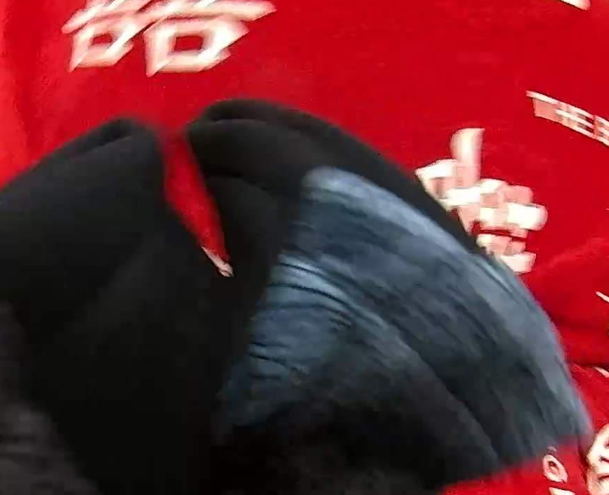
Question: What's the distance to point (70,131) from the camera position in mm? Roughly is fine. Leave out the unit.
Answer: 449

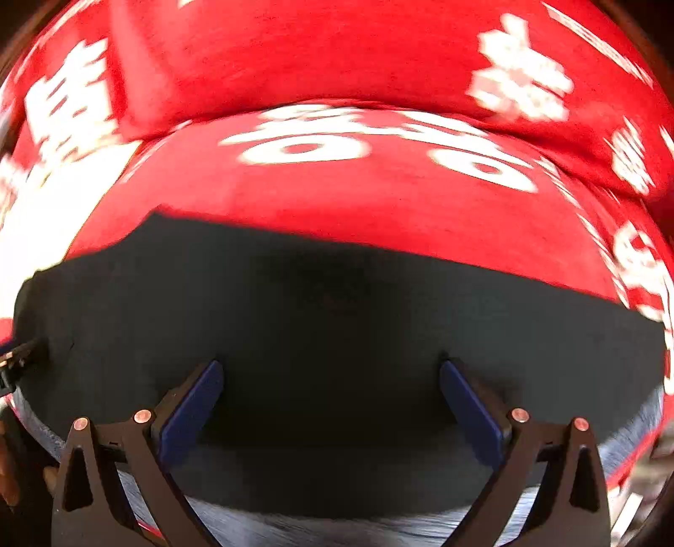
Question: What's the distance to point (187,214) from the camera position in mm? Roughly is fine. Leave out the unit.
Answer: 194

